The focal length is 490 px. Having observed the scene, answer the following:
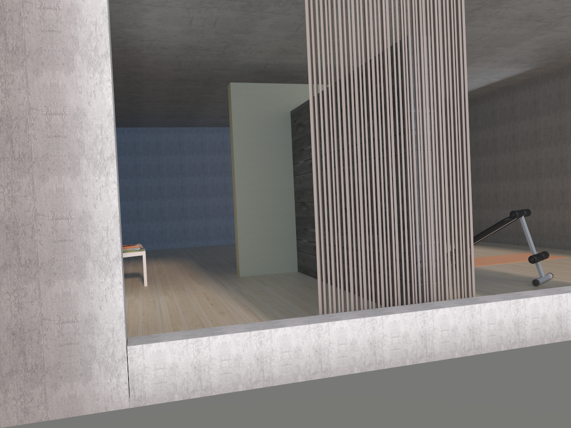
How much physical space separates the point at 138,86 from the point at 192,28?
2.62 m

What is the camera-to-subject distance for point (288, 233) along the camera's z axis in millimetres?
6604

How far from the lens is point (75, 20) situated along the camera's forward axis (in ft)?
7.80

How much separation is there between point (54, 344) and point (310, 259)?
13.2 ft

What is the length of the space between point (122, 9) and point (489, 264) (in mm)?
5240

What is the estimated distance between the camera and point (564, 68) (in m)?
7.48

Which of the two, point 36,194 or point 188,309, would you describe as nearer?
point 36,194

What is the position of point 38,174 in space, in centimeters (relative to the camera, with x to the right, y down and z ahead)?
(-117, -19, 234)

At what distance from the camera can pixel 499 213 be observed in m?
9.00

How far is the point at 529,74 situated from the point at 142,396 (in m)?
7.64

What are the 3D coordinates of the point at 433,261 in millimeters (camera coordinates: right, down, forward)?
(954, 307, 3188)

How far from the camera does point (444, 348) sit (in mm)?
2977

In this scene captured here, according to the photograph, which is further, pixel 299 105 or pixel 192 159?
pixel 192 159

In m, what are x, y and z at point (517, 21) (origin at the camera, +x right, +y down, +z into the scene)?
(2.50, -2.07, 5.32)

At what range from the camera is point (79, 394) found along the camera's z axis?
2.40 meters

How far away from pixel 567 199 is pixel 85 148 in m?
7.39

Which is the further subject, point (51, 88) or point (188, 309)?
point (188, 309)

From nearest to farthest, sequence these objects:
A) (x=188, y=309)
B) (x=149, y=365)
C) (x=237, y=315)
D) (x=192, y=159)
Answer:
1. (x=149, y=365)
2. (x=237, y=315)
3. (x=188, y=309)
4. (x=192, y=159)

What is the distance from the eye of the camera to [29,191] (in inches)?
91.7

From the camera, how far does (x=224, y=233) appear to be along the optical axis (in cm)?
1165

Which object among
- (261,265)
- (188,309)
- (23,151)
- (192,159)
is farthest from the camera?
(192,159)

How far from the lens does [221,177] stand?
11.6m

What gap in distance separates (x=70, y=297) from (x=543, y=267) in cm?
552
